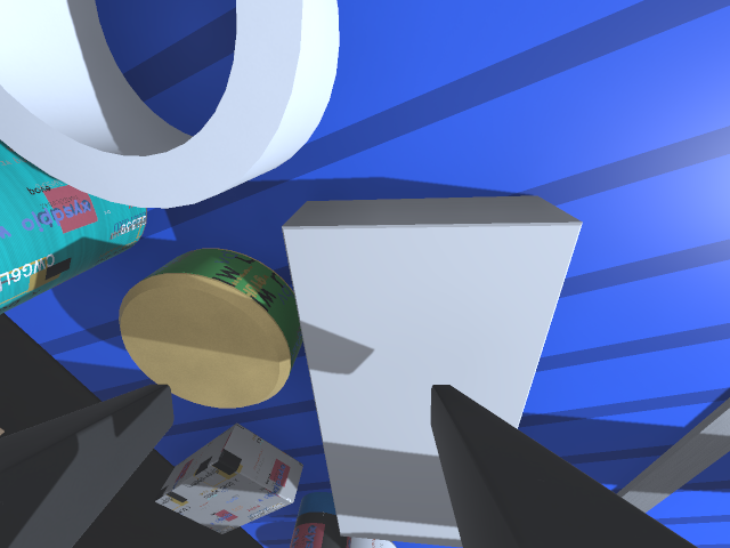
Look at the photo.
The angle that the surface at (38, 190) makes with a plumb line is 0 degrees.
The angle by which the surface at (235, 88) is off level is 0 degrees.
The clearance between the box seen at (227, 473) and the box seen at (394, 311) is 3.4 centimeters.
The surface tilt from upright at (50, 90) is 0 degrees.
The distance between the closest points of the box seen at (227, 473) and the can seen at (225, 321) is 6.3 centimeters.
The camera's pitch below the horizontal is 61 degrees.
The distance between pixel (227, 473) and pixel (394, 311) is 18.7 centimeters.
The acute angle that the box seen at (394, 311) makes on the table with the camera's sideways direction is 87 degrees.
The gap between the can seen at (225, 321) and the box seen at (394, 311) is 1.0 centimeters.
